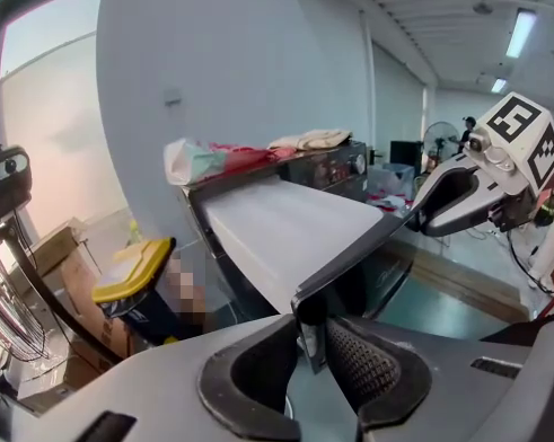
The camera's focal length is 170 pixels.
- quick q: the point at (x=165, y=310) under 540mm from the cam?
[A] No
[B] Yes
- A
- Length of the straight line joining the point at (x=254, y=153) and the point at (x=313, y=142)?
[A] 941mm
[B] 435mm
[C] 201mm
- C
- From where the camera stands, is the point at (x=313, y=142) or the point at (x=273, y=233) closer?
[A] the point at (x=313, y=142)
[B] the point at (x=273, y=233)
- B
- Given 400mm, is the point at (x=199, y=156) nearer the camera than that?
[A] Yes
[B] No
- A
